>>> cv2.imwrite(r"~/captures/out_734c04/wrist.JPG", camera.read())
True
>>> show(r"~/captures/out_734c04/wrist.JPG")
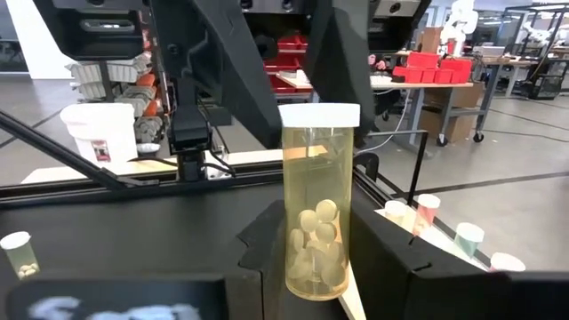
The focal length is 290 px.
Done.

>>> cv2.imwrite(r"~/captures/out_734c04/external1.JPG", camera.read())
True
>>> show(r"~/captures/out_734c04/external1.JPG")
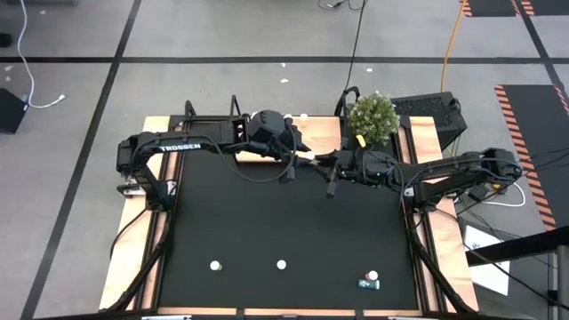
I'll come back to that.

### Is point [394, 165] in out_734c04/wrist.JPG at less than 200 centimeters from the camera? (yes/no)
no

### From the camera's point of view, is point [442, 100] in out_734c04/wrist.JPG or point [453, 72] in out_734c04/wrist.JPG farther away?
point [442, 100] in out_734c04/wrist.JPG

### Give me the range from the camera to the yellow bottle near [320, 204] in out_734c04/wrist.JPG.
9 centimeters

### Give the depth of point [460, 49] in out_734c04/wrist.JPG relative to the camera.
294 centimeters

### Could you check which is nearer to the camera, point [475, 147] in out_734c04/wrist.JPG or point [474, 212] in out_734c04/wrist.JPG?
point [474, 212] in out_734c04/wrist.JPG

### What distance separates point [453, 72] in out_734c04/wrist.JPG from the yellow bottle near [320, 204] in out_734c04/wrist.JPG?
313 centimeters

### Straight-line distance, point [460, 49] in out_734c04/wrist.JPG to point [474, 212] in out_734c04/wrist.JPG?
181 centimeters

